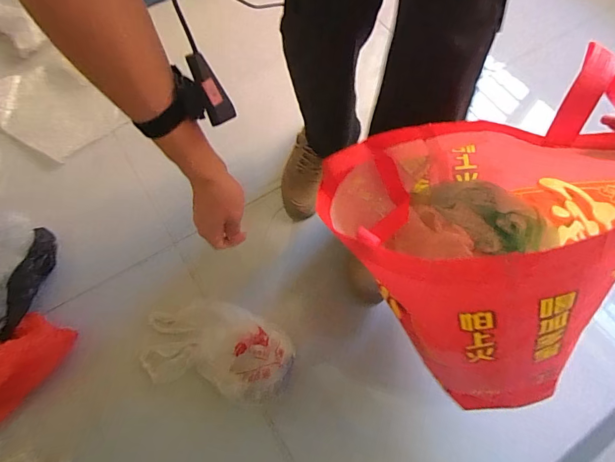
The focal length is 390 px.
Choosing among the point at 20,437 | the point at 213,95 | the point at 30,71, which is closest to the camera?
the point at 213,95

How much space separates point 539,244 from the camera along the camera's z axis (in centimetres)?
49.5

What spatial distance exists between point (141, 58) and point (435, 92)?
35.3 centimetres

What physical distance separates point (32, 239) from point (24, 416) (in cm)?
33.6

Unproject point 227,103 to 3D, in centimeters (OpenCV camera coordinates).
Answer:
(-8.3, -13.2, 40.2)

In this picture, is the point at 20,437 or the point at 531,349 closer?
the point at 531,349

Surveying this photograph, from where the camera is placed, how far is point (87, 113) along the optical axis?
3.214 feet

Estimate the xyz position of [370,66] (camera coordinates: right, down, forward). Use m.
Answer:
(0.090, -0.233, 0.548)

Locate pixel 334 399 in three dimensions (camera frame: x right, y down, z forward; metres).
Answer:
(0.052, 0.321, 0.738)

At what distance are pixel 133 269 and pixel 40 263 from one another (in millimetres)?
177

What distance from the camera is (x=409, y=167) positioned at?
50.9 centimetres

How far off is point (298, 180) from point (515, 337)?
21.87 inches

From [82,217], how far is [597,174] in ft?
3.030

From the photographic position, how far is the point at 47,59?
3.400 ft

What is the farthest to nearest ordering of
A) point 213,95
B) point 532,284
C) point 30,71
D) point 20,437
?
point 30,71 → point 20,437 → point 213,95 → point 532,284

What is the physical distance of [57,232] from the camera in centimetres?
82.3

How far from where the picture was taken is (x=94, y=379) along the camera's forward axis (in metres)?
0.728

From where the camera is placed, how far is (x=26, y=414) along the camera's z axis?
0.713 metres

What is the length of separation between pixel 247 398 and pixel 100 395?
27.8 centimetres

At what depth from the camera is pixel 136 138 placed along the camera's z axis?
959 millimetres

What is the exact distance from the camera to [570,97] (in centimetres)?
32.4

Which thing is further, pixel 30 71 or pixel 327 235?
pixel 30 71

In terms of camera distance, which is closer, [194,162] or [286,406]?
[194,162]
